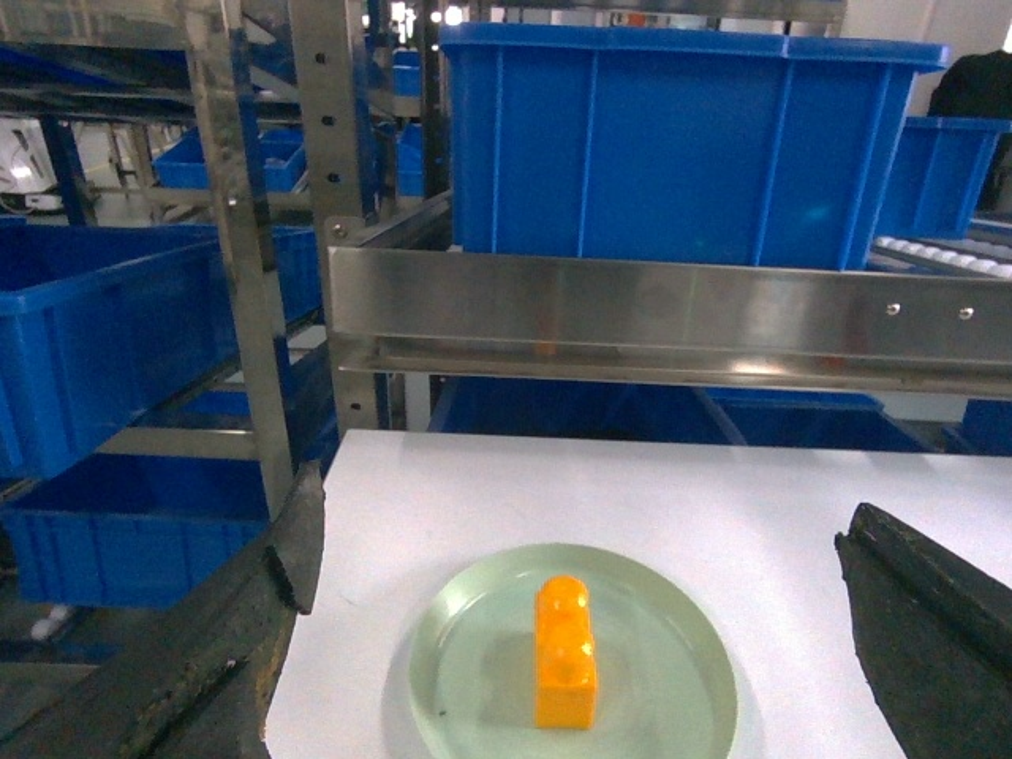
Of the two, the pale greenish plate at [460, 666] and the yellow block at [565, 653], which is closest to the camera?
the yellow block
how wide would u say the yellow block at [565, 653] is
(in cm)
3.1 cm
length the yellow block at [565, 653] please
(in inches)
3.1 in
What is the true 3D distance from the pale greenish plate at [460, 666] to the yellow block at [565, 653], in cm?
8.0 cm
